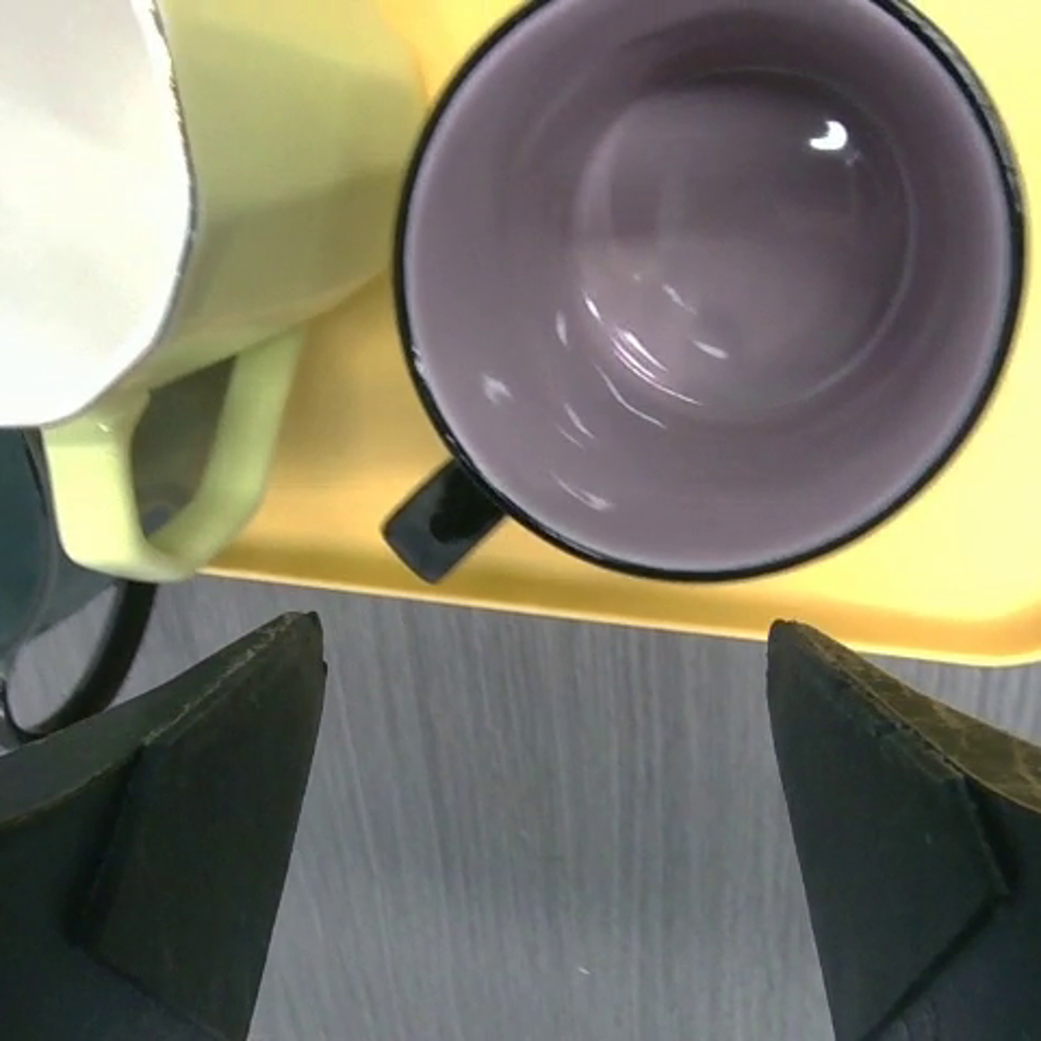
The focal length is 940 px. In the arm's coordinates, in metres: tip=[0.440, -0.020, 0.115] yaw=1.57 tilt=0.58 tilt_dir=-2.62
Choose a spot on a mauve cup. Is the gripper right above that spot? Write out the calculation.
Mauve cup: at (710, 272)
Spot straight below the gripper: (667, 465)
Gap right in the picture ≈ 0.013 m
Gap up in the picture ≈ 0.051 m
Picture right, in the arm's axes = (cos(yaw), sin(yaw)) = (cos(1.57), sin(1.57)) = (0.001, 1.000)
Picture up, in the arm's axes = (-sin(yaw), cos(yaw)) = (-1.000, 0.001)
Move = gap right × picture right + gap up × picture up = 0.013 × (0.001, 1.000) + 0.051 × (-1.000, 0.001) = (-0.051, 0.013) m
Target = tip + move = (0.440, -0.020) + (-0.051, 0.013) = (0.389, -0.007) m
Distance to move = √((-0.051)² + 0.013²) = 0.053 m
Lined up (within 0.02 m)? 0.053 ≥ 0.02, so no
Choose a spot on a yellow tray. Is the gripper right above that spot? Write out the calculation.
Yellow tray: at (1009, 564)
Spot straight below the gripper: (667, 465)
Gap right in the picture ≈ 0.082 m
Gap up in the picture ≈ -0.016 m
Picture right, in the arm's axes = (cos(yaw), sin(yaw)) = (cos(1.57), sin(1.57)) = (0.001, 1.000)
Picture up, in the arm's axes = (-sin(yaw), cos(yaw)) = (-1.000, 0.001)
Move = gap right × picture right + gap up × picture up = 0.082 × (0.001, 1.000) + (-0.016) × (-1.000, 0.001) = (0.016, 0.082) m
Target = tip + move = (0.440, -0.020) + (0.016, 0.082) = (0.456, 0.062) m
Distance to move = √(0.016² + 0.082²) = 0.084 m
Lined up (within 0.02 m)? 0.084 ≥ 0.02, so no
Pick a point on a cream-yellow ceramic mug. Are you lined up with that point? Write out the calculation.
Cream-yellow ceramic mug: at (57, 194)
Spot straight below the gripper: (667, 465)
Gap right in the picture ≈ -0.086 m
Gap up in the picture ≈ 0.066 m
Picture right, in the arm's axes = (cos(yaw), sin(yaw)) = (cos(1.57), sin(1.57)) = (0.001, 1.000)
Picture up, in the arm's axes = (-sin(yaw), cos(yaw)) = (-1.000, 0.001)
Move = gap right × picture right + gap up × picture up = -0.086 × (0.001, 1.000) + 0.066 × (-1.000, 0.001) = (-0.066, -0.086) m
Target = tip + move = (0.440, -0.020) + (-0.066, -0.086) = (0.374, -0.106) m
Distance to move = √((-0.066)² + (-0.086)²) = 0.108 m
Lined up (within 0.02 m)? 0.108 ≥ 0.02, so no
